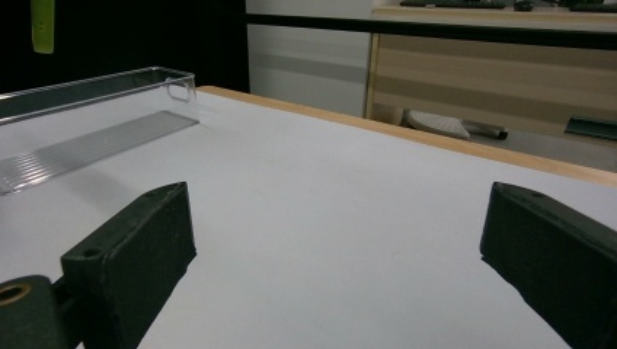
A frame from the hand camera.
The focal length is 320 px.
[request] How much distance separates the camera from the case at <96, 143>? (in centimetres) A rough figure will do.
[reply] 37
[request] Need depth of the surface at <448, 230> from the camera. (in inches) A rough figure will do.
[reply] 11
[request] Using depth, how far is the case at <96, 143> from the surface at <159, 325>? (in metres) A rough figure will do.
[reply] 0.27
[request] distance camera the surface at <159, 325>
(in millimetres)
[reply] 193
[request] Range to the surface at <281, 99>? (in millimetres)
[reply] 1833
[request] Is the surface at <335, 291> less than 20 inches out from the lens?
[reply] Yes
